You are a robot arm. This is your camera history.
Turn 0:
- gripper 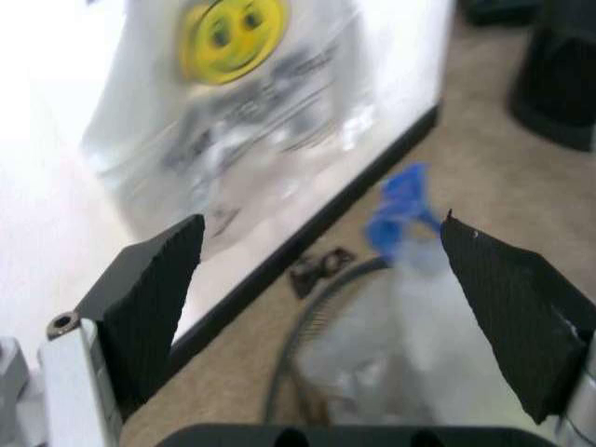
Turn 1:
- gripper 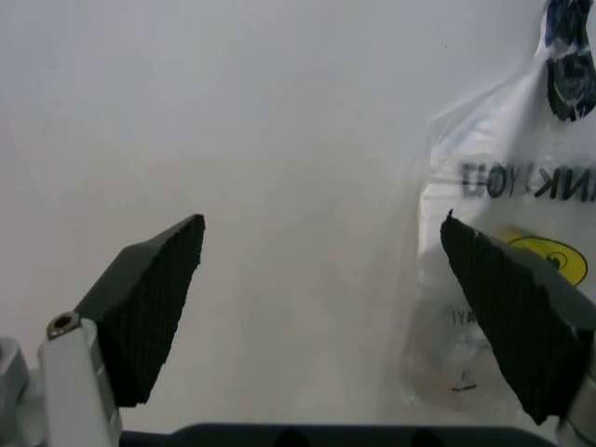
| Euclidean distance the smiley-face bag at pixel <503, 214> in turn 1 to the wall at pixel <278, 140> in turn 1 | 30 cm |
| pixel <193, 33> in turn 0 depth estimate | 29 cm |
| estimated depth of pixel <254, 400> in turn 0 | 48 cm |
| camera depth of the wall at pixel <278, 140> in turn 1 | 39 cm |
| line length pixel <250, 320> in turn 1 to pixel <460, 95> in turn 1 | 37 cm |
